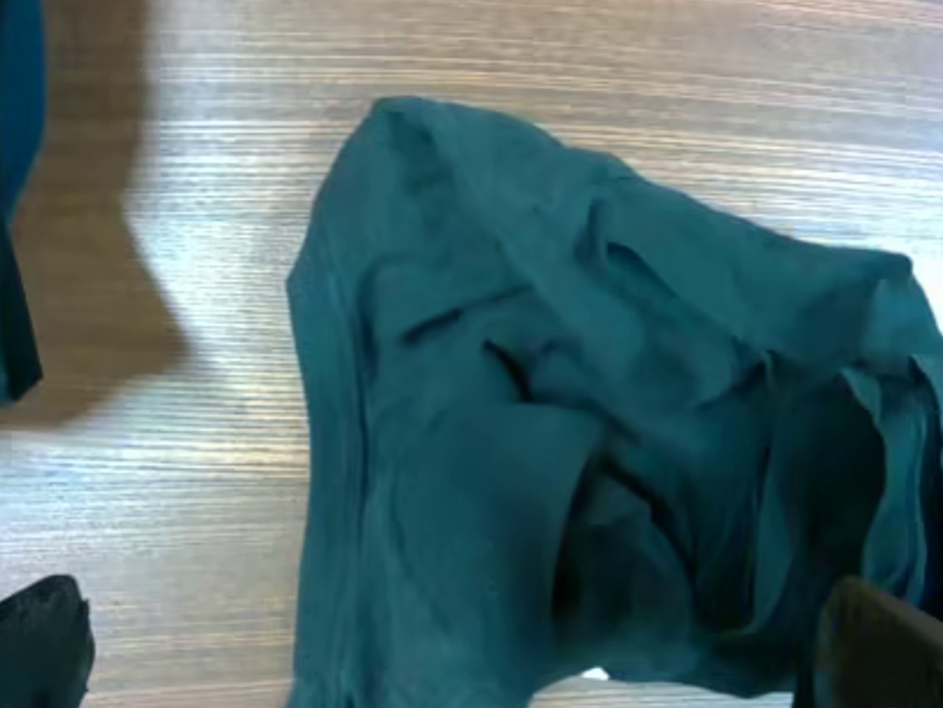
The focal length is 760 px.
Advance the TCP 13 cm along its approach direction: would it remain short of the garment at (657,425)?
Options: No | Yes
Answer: Yes
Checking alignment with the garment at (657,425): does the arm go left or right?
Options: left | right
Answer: right
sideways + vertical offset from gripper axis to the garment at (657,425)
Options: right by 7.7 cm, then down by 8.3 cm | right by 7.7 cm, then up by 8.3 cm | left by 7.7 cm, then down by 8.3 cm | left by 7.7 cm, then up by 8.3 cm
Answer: right by 7.7 cm, then down by 8.3 cm
